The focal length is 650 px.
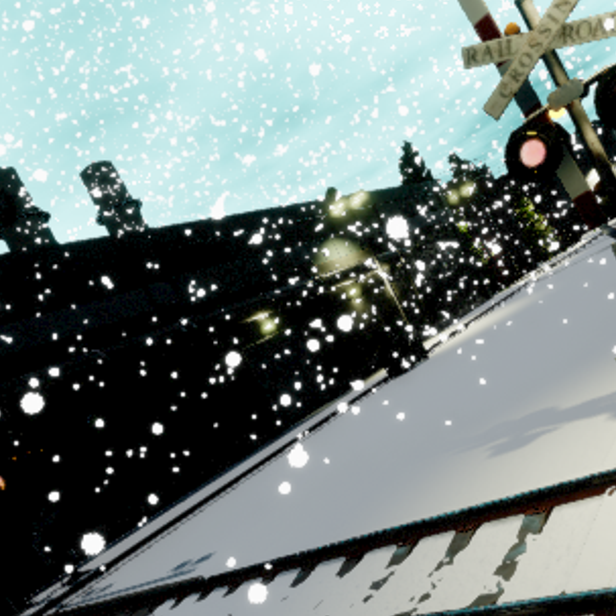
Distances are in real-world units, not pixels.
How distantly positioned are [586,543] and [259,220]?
3208 centimetres

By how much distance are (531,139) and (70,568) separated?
1111 centimetres

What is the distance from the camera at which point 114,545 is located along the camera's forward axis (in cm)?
2085

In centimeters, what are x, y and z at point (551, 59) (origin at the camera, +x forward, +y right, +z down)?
(830, 299, -293)

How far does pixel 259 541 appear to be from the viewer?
12.3m

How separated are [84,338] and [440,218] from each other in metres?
35.6

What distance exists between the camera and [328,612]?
6.62 m

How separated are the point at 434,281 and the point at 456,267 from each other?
476 cm

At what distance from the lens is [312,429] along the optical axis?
26.4 metres

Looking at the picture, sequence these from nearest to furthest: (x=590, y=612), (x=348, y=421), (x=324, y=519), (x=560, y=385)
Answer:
1. (x=590, y=612)
2. (x=324, y=519)
3. (x=560, y=385)
4. (x=348, y=421)

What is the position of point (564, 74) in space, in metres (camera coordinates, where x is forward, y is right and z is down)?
(8.28, 3.14, -2.77)

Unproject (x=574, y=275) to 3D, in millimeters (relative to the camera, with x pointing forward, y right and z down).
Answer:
(37521, 15440, -1620)

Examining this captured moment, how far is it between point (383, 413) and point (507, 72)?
47.0 feet

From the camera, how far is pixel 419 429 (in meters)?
15.2

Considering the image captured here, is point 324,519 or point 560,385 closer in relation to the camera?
point 324,519

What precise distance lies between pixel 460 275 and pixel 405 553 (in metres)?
47.1

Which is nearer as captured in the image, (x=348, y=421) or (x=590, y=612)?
(x=590, y=612)

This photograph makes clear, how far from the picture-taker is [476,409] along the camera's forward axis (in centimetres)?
1420

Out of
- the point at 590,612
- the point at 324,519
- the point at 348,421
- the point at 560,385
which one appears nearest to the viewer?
the point at 590,612

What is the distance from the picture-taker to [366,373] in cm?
3735

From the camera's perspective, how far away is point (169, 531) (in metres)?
19.3

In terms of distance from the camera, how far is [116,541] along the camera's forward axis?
2166cm

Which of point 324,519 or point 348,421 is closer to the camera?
point 324,519
